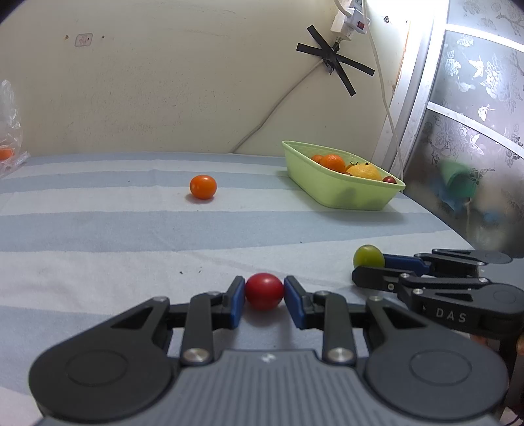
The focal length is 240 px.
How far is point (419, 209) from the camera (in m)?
0.444
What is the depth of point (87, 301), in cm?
12.5
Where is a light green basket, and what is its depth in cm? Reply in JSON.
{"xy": [330, 188], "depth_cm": 31.0}
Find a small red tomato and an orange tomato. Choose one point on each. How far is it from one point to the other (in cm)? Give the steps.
Small red tomato: at (264, 289), depth ~ 14.5 cm
Orange tomato: at (202, 185), depth ~ 26.3 cm
Offset across the image ~ 10.9 cm
Depth offset = 26.3 - 14.5 = 11.8 cm
Straight-line distance = sqrt(offset across the image**2 + depth offset**2) = sqrt(10.9**2 + 11.8**2) = 16.1 cm
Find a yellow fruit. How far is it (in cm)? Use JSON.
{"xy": [366, 170], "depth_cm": 34.2}
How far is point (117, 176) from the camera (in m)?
0.281
